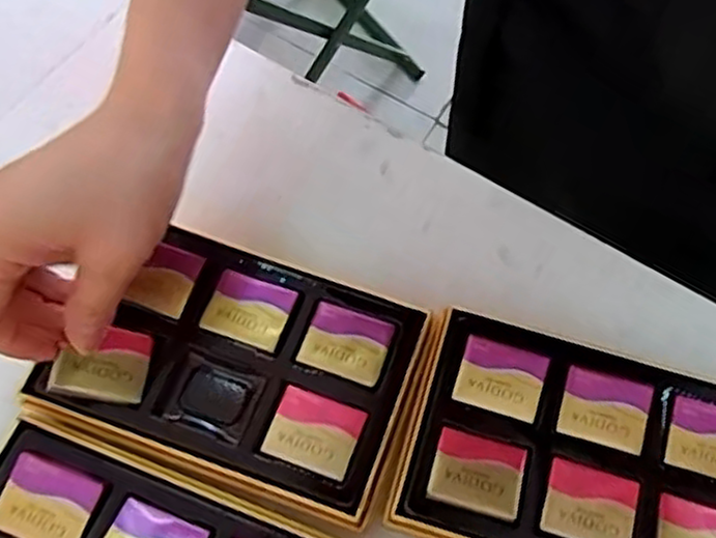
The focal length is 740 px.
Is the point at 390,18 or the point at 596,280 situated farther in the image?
the point at 390,18

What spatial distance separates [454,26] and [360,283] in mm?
1084

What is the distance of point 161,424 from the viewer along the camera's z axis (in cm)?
34.1

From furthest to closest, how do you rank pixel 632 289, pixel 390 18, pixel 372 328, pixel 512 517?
pixel 390 18 → pixel 632 289 → pixel 372 328 → pixel 512 517

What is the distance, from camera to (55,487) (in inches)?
12.90

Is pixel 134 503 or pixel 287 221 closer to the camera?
pixel 134 503

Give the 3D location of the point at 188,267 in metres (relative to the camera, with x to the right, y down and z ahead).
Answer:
(-0.082, -0.001, 0.366)

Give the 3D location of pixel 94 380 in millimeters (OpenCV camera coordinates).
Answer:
(-114, 48, 337)

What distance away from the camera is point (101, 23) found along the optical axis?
0.47 metres

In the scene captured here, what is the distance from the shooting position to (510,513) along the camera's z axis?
0.32 metres

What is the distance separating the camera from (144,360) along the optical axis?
1.145ft

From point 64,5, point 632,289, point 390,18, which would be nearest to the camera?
point 632,289

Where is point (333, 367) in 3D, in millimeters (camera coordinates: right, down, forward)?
(-11, 45, 347)

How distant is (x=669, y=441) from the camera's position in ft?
1.08

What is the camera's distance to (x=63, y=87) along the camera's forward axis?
1.482 feet

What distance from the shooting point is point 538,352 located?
343 millimetres

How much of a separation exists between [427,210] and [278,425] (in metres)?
0.15

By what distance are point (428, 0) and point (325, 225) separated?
1.09m

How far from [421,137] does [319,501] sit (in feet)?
3.52

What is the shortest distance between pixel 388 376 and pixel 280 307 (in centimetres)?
6.1

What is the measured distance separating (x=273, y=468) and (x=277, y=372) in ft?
0.14

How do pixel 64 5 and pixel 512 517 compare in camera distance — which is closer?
pixel 512 517

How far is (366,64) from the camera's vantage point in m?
1.38
